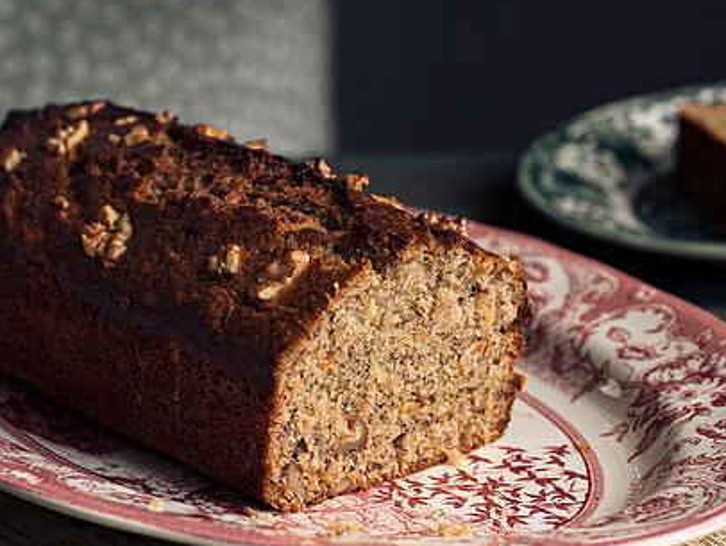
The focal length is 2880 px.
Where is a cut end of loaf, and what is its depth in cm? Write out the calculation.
Location: (399, 376)
Edge pixels: (265, 498), (510, 273)
Apparent size = sqrt((510 - 265)^2 + (498 - 273)^2) = 333 px
Actual size: about 10.3 cm
Depth = focal length * actual size / apparent size = 2880 * 10.3 / 333 = 89.1 cm
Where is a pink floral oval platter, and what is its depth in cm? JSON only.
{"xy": [510, 503], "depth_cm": 87.2}
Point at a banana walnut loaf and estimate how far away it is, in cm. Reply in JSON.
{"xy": [219, 298], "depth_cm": 88.1}
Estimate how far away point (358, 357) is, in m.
0.876
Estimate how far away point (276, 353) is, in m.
0.853
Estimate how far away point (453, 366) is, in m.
0.899
